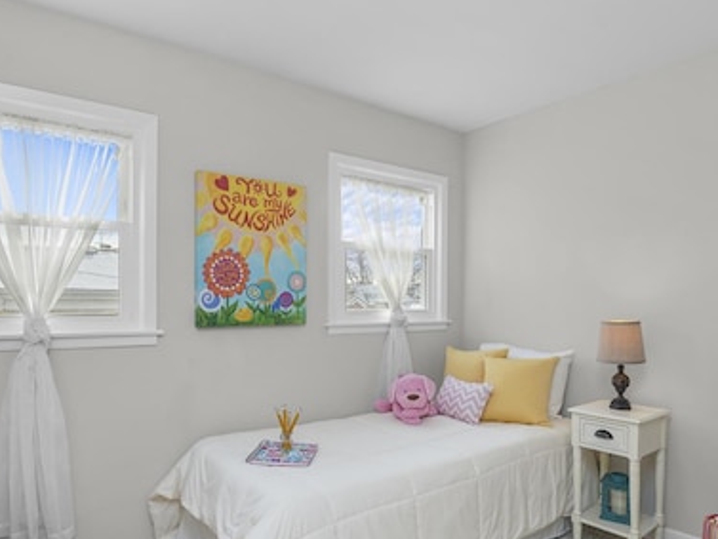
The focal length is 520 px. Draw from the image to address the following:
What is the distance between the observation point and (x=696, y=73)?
8.97 ft

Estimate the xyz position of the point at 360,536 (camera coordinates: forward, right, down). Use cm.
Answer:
(192, 1, 103)

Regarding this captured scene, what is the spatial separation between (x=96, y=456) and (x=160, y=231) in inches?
44.0

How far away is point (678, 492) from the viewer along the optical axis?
2.64m

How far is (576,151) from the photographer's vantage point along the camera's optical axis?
3258 millimetres

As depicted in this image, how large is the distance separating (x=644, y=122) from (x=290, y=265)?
218 cm

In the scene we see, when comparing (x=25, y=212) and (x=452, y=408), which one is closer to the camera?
(x=25, y=212)

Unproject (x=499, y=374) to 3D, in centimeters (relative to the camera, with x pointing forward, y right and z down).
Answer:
(298, 84, 62)

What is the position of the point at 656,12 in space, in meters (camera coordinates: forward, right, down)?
(2.36, 1.34, -1.15)

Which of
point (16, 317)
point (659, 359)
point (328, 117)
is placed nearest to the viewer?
point (16, 317)

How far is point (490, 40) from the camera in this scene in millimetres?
2639

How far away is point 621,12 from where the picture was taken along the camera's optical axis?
2362 mm

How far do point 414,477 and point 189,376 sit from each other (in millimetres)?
1285

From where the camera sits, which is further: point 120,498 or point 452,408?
point 452,408

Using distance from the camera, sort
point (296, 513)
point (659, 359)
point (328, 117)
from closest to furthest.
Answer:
1. point (296, 513)
2. point (659, 359)
3. point (328, 117)

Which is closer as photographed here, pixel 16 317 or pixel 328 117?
pixel 16 317

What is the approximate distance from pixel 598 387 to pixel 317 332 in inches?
68.8

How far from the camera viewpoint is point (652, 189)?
288cm

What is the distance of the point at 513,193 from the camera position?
364 cm

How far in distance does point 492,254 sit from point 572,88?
3.90ft

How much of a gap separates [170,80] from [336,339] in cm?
168

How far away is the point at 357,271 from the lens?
3.46 metres

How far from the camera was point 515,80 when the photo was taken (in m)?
3.09
